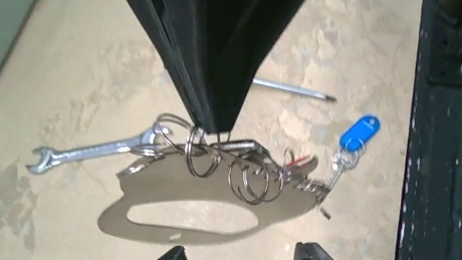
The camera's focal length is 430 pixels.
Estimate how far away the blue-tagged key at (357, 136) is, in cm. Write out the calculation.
Real span: about 4.9 cm
Edges: (344, 150), (377, 117)
Span in pixels = sqrt((377 - 344)^2 + (150 - 117)^2) = 47 px
Distance = focal length * real span / span in pixels = 430 * 4.9 / 47 = 44.8 cm
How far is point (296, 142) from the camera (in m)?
0.45
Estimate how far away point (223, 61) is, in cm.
14.1
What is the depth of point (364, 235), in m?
0.40
